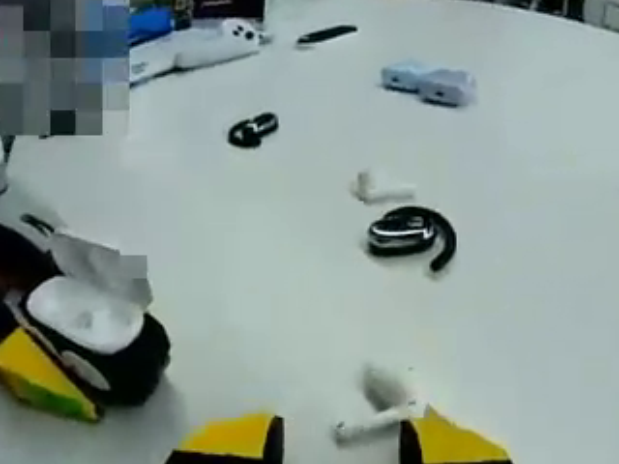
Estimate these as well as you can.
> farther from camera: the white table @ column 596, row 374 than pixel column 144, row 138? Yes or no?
No.
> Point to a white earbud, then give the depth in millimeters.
column 380, row 401, 133 millimeters
